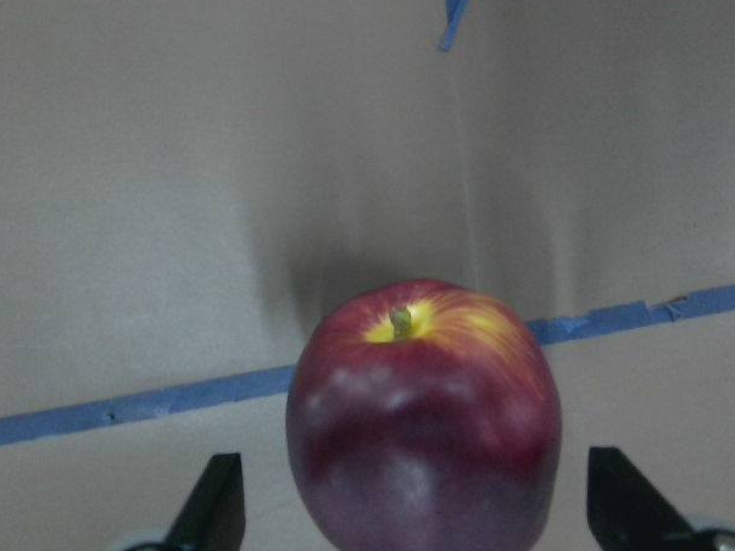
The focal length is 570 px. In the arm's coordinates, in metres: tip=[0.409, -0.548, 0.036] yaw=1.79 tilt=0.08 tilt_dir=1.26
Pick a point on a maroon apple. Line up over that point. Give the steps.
Maroon apple: at (424, 416)
Spot straight below the gripper: (411, 462)
Offset right in the picture ≈ 0.000 m
Offset up in the picture ≈ 0.026 m
Picture right, in the arm's axes = (cos(yaw), sin(yaw)) = (cos(1.79), sin(1.79)) = (-0.217, 0.976)
Picture up, in the arm's axes = (-sin(yaw), cos(yaw)) = (-0.976, -0.217)
Move = offset right * picture right + offset up * picture up = 0.000 * (-0.217, 0.976) + 0.026 * (-0.976, -0.217) = (-0.025, -0.006) m
Target = tip + move = (0.409, -0.548) + (-0.025, -0.006) = (0.384, -0.554) m
Length of the move = sqrt((-0.025)^2 + (-0.006)^2) = 0.026 m
Lined up already (within 0.02 m)? 0.026 >= 0.02, so no
